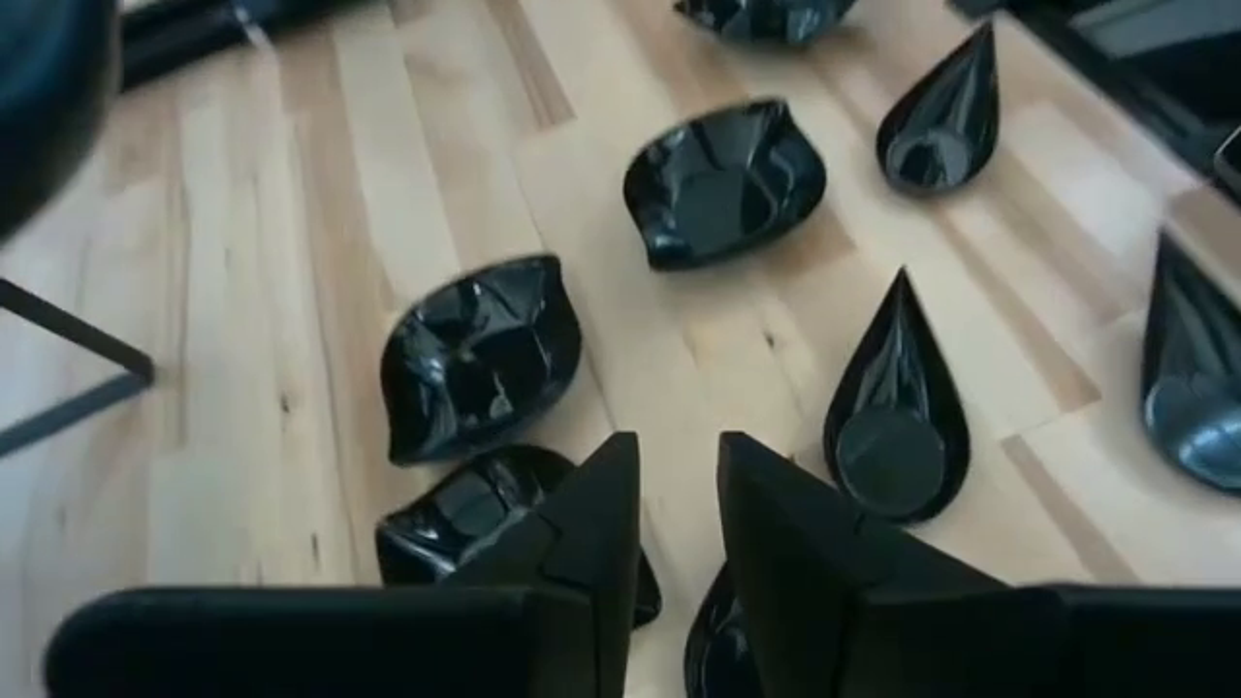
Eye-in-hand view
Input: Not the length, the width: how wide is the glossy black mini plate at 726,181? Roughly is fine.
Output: Roughly 9 cm.
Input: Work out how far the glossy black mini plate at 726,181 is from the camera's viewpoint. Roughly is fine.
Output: It's 29 cm away.
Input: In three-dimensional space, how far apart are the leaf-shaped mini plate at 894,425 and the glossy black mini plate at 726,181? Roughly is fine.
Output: Estimated: 13 cm.
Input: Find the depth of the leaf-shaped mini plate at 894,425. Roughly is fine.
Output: Roughly 24 cm.
